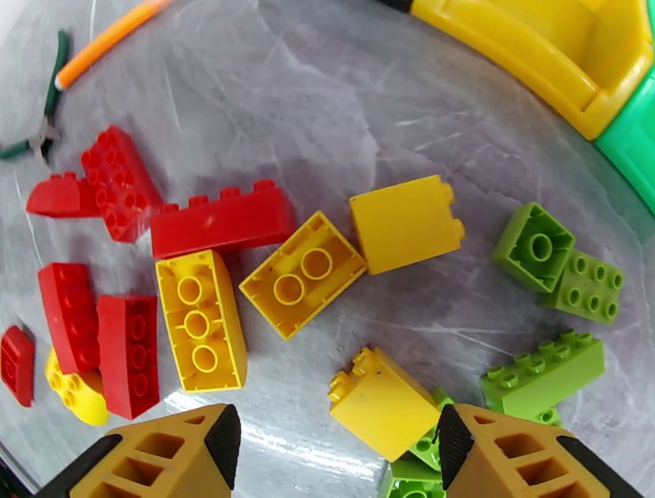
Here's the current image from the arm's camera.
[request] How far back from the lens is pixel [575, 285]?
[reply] 14.1 cm.
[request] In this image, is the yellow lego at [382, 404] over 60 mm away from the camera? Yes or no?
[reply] Yes.
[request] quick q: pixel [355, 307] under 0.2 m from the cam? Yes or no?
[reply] Yes.
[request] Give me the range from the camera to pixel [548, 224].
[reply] 14.2 cm.
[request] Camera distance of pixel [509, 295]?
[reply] 16.2 cm.
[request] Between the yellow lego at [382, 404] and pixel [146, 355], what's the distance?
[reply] 12.8 cm.
